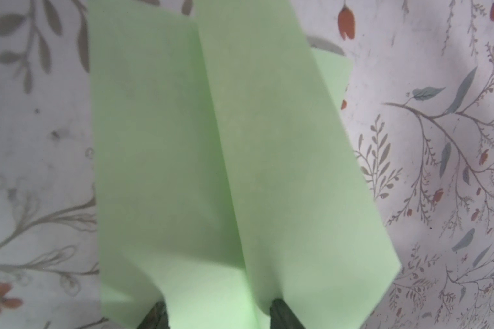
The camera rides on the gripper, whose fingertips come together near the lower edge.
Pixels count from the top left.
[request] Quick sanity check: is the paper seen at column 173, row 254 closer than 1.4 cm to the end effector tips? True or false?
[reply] false
